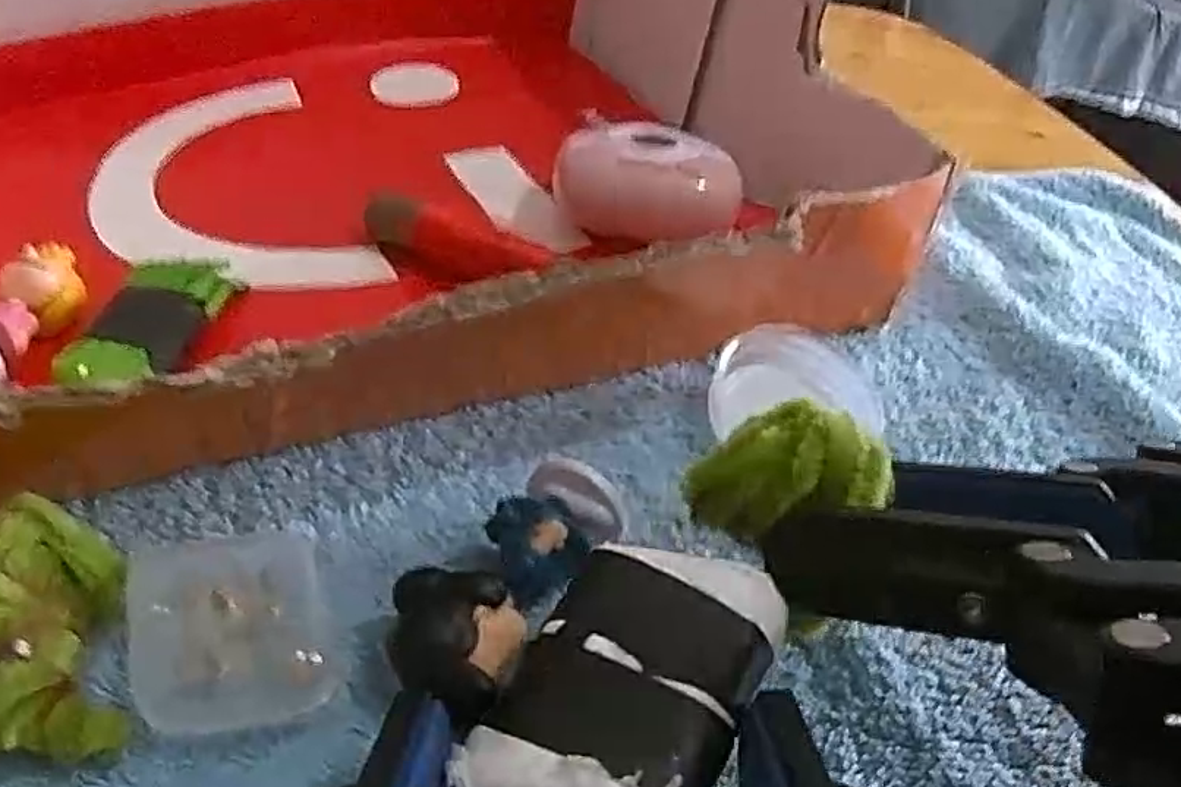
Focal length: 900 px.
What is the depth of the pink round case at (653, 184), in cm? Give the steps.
Real span ≈ 5.1 cm
Edges: (553, 184), (742, 184)
Span in the image = 742 − 553 = 189 px
Distance from the camera = focal length × real span / span in the image = 900 × 5.1 / 189 = 24.3 cm
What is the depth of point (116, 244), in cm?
21.3
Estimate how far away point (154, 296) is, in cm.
17.6
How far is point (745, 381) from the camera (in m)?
0.21
